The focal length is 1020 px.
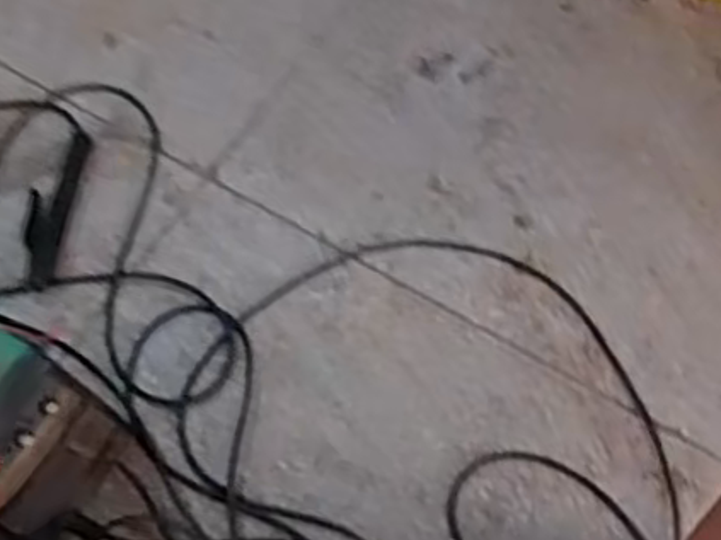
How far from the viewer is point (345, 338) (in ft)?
5.180

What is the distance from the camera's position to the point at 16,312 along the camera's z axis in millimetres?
1647

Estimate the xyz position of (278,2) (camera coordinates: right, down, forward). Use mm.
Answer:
(-144, -476, 1817)

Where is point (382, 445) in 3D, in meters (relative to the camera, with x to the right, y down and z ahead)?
(0.033, 0.257, 1.496)

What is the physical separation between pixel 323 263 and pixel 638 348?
20.10 inches

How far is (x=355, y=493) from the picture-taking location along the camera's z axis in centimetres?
147.4

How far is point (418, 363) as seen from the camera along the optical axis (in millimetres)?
1542

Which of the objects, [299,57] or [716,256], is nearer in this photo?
[716,256]

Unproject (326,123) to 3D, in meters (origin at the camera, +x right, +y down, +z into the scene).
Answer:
(-0.057, -0.249, 1.735)

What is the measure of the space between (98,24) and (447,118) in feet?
2.151

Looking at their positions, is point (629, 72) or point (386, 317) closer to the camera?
point (386, 317)

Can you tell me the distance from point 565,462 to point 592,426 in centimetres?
6.7

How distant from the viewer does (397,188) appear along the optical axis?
167.4 cm

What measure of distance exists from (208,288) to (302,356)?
0.639ft

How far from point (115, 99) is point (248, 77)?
0.241m

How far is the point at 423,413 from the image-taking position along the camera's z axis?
1511mm

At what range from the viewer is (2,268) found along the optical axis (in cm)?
170.2

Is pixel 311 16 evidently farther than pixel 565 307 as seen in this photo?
Yes

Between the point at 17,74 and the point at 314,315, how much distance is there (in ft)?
2.393

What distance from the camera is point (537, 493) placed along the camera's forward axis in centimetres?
145.2

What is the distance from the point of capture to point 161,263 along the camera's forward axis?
167.2 centimetres
